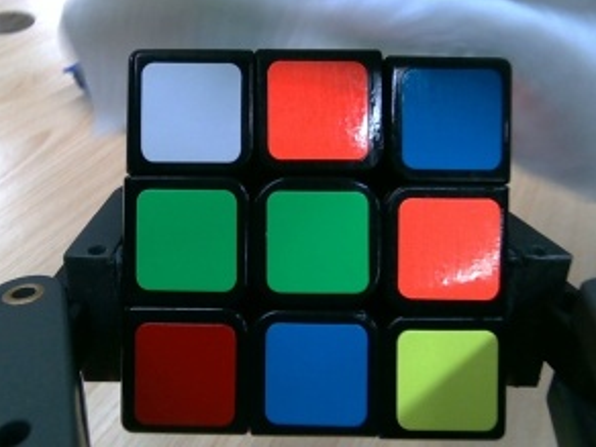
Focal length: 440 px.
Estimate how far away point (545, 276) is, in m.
0.073
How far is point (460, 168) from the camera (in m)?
0.068
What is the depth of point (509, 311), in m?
0.075
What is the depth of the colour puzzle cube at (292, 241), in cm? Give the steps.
True size: about 5.9 cm
Edge pixels: (125, 238), (503, 246)
Size in pixels = sqrt((503 - 125)^2 + (246 - 238)^2) = 378 px
Depth = focal length * true size / size in pixels = 440 * 5.9 / 378 = 6.9 cm
